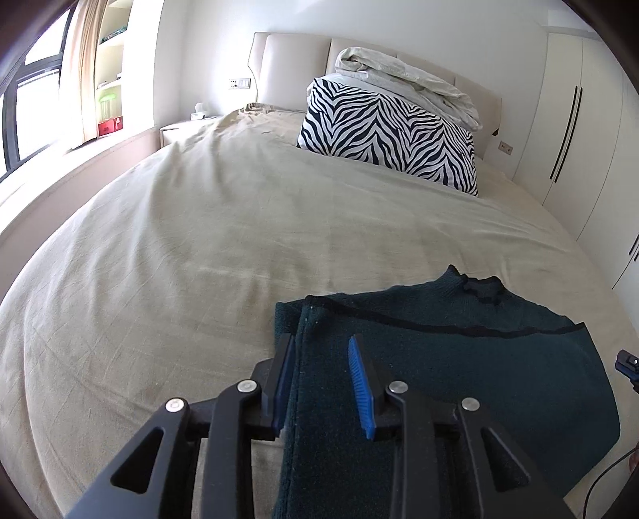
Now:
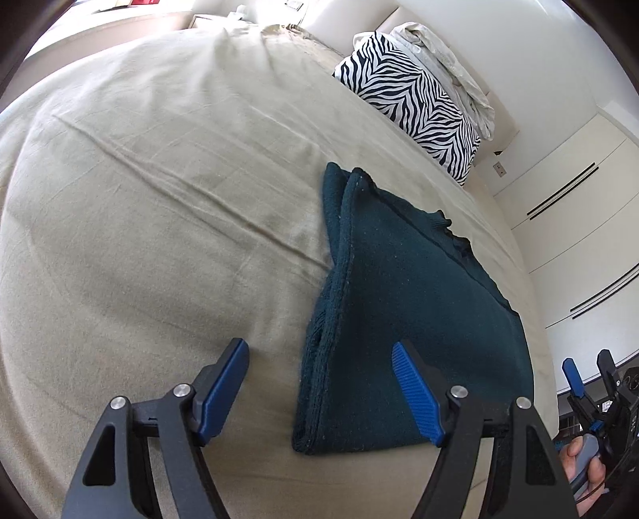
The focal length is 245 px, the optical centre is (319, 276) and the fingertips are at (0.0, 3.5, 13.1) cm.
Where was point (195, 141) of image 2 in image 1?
[133, 346]
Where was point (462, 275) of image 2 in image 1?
[496, 345]
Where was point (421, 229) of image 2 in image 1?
[425, 320]
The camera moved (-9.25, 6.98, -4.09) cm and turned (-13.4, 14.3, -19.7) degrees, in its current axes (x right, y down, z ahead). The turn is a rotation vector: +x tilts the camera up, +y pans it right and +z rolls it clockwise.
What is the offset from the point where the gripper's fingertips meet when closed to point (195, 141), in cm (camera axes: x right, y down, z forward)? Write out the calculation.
In image 1: (133, 346)
Lens distortion: too large to triangulate
Estimated depth ≈ 15.0 cm
Right of the camera ≈ -9.5 cm
Down from the camera ≈ -10.4 cm
From the fingertips = (right, down, depth) - fingertips = (-9.5, -10.4, 15.0) - (0.0, 3.5, 13.1) = (-9.5, -13.9, 1.9) cm
Between the fingers? no
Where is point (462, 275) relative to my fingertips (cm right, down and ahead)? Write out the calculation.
In image 1: (496, 345)
Lens distortion: noticeable, but triangulation still works here
Without the rotation = (496, 345) rotated by (13.4, -14.3, 19.7) degrees = (392, 319)
Disparity in x = 392 - 462 = -70 px
Pixels from centre = 392 - 319 = 73 px
Depth = (focal length * move right - pixels from centre * move ahead) / disparity = (245 * (-9.25) - 73 * (-4.09)) / (-70) = (-2266.25 - (-298.57)) / (-70) = -1967.68 / (-70) = 28.1 cm
Right of the camera ≈ 18.6 cm
Down from the camera ≈ -0.1 cm
From the fingertips = (right, down, depth) - fingertips = (18.6, -0.1, 28.1) - (0.0, 3.5, 13.1) = (18.6, -3.6, 15.0) cm
Between the fingers? no
